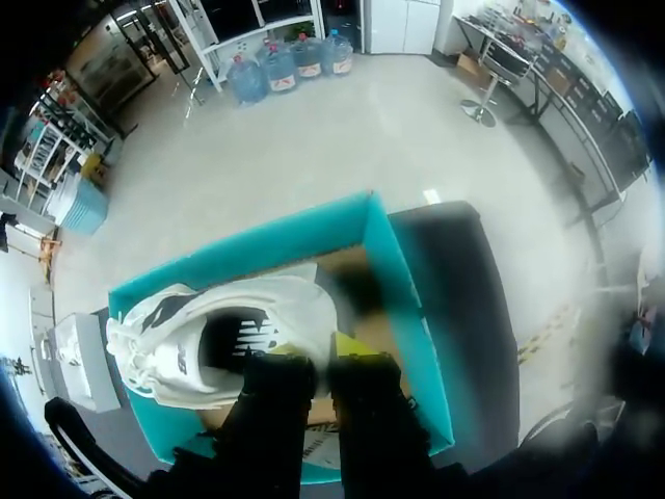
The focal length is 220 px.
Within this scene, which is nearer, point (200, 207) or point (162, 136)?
point (200, 207)

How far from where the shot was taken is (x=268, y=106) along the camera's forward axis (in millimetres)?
1507

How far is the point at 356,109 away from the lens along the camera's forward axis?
4.645 feet

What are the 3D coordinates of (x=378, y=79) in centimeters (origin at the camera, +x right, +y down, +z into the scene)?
(48.2, -158.3, 151.5)

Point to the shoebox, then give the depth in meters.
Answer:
[416,333], 0.197 meters

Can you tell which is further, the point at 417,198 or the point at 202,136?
the point at 202,136

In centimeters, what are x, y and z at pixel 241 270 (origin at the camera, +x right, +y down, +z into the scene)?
(-12.3, 2.7, 30.3)

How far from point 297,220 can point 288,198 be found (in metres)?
1.11

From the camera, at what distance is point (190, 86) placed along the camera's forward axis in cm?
184.1

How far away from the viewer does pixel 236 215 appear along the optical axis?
127.2cm

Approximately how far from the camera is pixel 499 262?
104.4 centimetres

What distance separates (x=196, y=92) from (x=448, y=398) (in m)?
3.20

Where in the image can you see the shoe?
(209, 337)

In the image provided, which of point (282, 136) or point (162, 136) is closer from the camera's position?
point (282, 136)

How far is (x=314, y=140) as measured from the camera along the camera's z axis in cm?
135.9

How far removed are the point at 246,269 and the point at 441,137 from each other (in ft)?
5.37

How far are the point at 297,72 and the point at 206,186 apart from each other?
49.93 inches

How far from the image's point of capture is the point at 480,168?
47.75 inches

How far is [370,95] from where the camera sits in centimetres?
145.5
